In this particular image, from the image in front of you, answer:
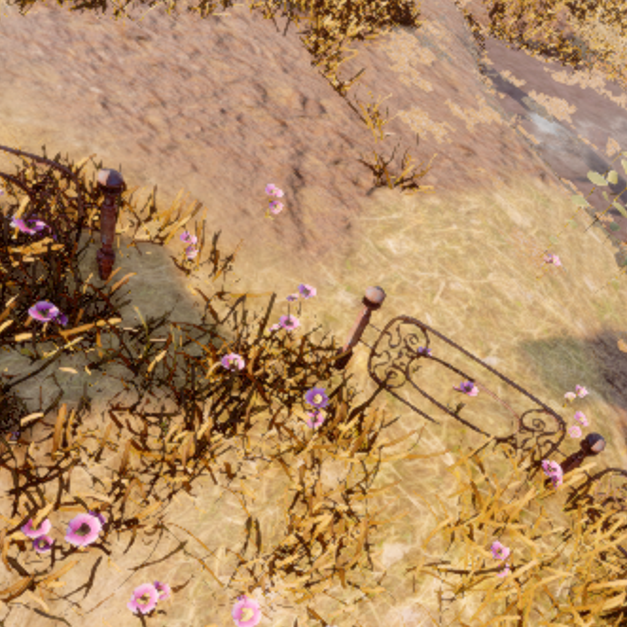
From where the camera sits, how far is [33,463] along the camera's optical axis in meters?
3.99

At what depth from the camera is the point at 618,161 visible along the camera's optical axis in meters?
12.1

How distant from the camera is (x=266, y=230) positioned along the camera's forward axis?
6.20 meters

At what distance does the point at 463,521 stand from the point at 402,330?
2334 millimetres

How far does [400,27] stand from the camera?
36.7 feet

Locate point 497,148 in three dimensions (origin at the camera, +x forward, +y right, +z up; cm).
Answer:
(936, 287, 250)

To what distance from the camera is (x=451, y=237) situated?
7.14 meters

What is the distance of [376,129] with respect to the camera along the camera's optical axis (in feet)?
27.4

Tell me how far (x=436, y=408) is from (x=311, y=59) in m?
6.02

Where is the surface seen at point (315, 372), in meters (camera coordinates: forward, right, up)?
(4.51, 0.04, -0.45)

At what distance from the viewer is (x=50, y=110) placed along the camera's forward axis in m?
6.55

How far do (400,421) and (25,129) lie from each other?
4312mm

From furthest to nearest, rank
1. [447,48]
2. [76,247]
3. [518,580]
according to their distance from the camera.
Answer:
[447,48] → [76,247] → [518,580]

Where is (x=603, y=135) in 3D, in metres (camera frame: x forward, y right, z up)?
(12.82, 6.29, 3.81)

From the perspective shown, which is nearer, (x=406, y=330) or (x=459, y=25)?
(x=406, y=330)

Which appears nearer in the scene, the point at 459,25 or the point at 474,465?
the point at 474,465

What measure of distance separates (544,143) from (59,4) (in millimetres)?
8029

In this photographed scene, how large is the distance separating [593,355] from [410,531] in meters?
3.95

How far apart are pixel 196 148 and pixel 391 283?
2464mm

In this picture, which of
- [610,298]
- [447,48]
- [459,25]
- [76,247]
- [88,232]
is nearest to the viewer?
[76,247]

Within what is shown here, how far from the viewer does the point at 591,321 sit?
7347 mm

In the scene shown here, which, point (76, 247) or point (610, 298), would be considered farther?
point (610, 298)

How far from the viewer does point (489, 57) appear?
13.5 meters
